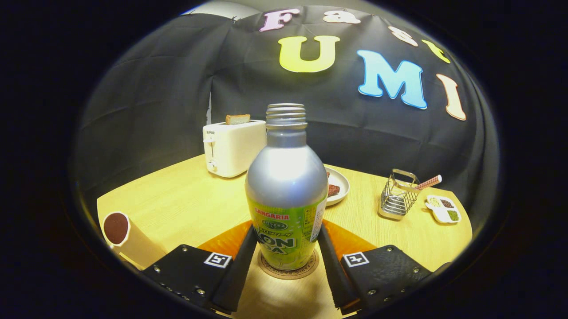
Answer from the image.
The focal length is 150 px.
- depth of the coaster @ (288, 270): 0.133m
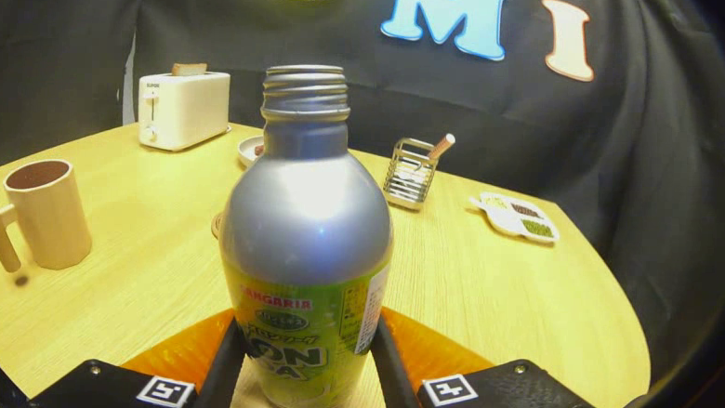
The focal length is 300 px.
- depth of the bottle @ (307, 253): 0.082m
